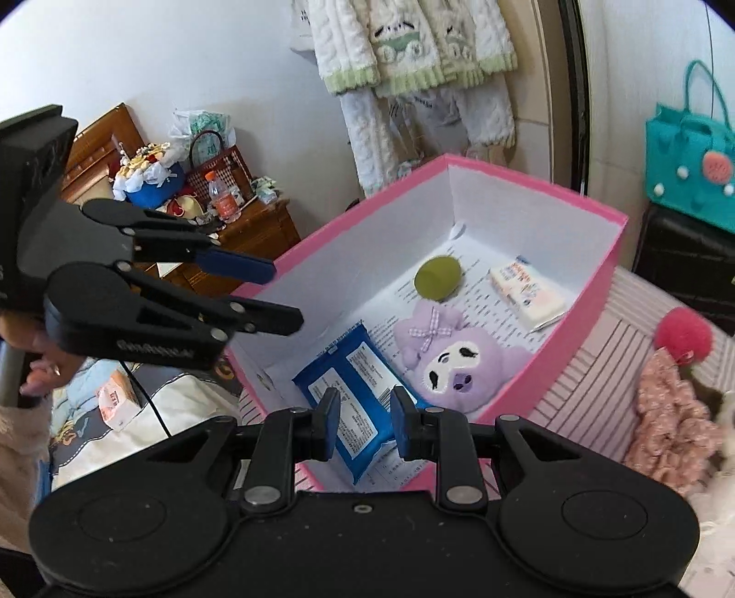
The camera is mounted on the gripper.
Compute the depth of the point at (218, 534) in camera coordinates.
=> 43 millimeters
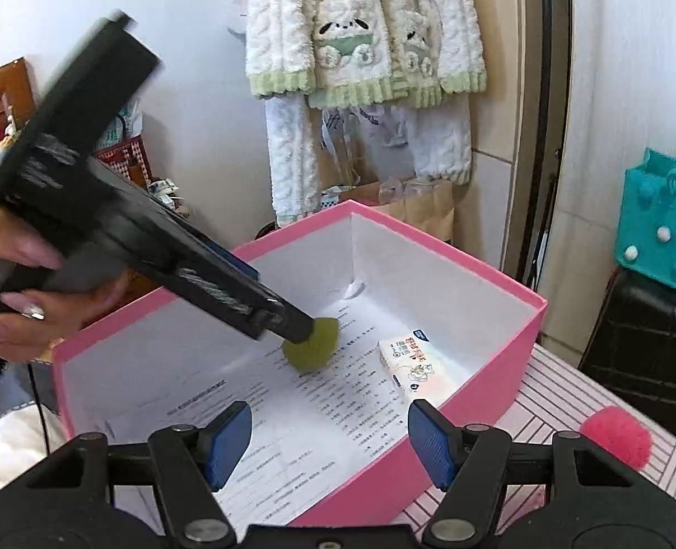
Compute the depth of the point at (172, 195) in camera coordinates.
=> 1108 millimeters
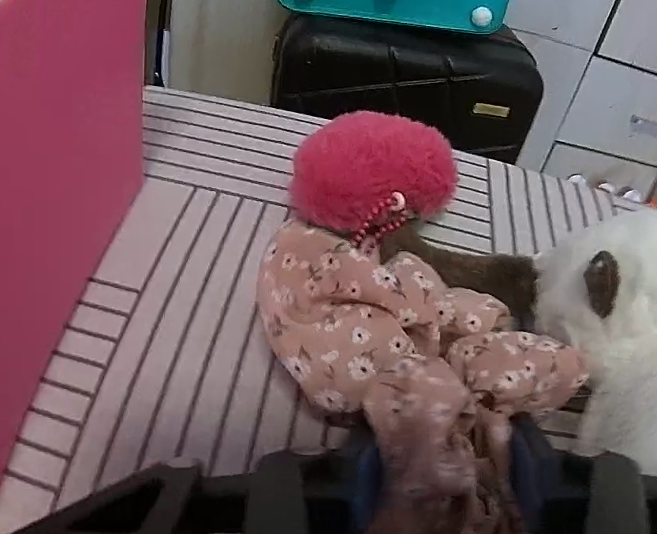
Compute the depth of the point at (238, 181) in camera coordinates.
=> 248 millimeters
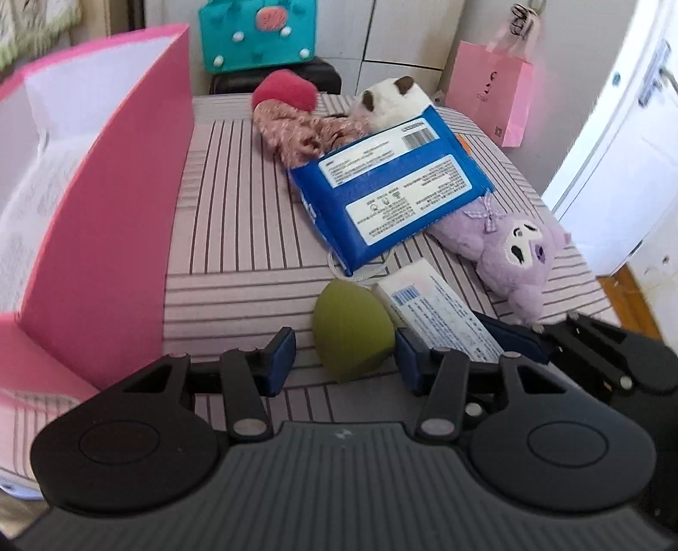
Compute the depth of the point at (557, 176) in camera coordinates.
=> 675 millimeters
